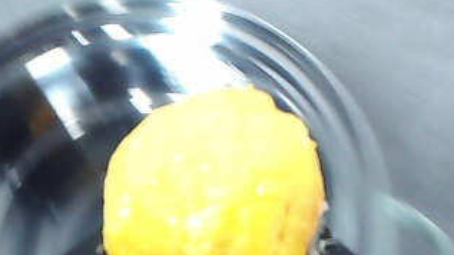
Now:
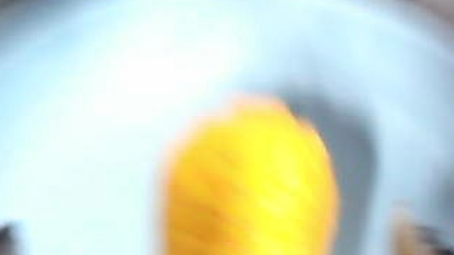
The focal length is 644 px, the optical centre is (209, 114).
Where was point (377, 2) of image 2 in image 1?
out of view
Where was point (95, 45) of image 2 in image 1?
out of view
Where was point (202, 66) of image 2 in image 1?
out of view
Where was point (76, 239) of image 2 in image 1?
out of view
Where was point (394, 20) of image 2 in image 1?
out of view
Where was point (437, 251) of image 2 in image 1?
on the gripper
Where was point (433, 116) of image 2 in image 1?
out of view
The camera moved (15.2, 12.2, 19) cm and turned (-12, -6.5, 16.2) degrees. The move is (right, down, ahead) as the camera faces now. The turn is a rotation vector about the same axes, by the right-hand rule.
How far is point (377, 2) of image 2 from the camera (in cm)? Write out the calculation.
Match in image 1: out of view, so can't triangulate
Depth ≈ 15.2 cm
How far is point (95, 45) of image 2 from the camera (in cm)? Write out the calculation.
Match in image 1: out of view, so can't triangulate
Depth ≈ 17.4 cm
